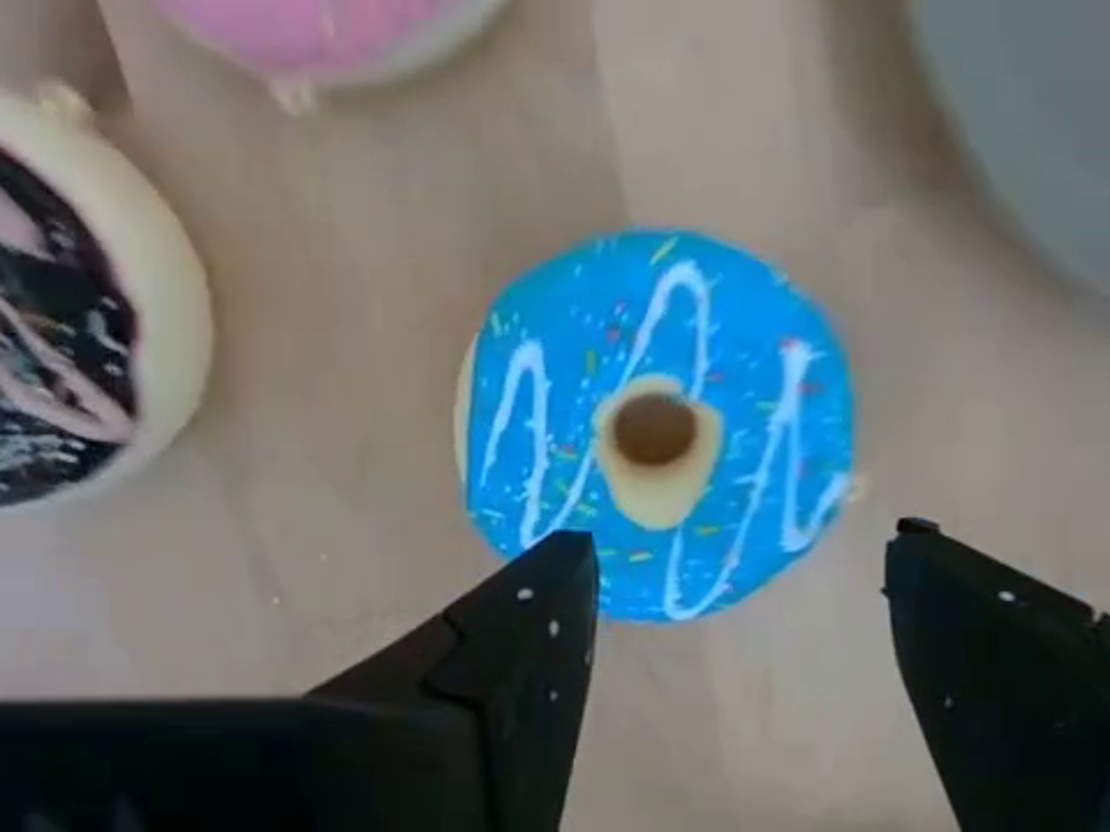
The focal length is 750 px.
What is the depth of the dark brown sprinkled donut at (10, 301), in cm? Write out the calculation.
True size ≈ 8.3 cm
Edges: (70, 88), (70, 491)
Size in the image = 491 - 88 = 403 px
Distance = focal length * true size / size in the image = 750 * 8.3 / 403 = 15.4 cm
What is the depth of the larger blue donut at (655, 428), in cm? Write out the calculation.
True size ≈ 8.4 cm
Edges: (655, 232), (655, 620)
Size in the image = 620 - 232 = 388 px
Distance = focal length * true size / size in the image = 750 * 8.4 / 388 = 16.2 cm
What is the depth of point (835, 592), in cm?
20.1
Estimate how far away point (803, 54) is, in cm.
16.0
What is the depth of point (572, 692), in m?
0.089
